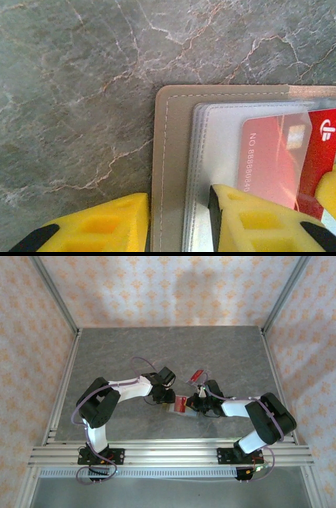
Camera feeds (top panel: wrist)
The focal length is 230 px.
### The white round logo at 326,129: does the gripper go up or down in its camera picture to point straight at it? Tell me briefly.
Move up in the image.

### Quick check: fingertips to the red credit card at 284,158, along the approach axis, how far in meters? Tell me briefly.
That'd be 0.015 m.

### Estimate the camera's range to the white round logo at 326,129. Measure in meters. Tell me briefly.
Roughly 0.105 m.

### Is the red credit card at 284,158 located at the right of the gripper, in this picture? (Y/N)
Y

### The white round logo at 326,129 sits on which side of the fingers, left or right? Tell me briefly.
Right, that's it.

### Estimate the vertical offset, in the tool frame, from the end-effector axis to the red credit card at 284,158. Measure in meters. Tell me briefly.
Just 0.008 m up.

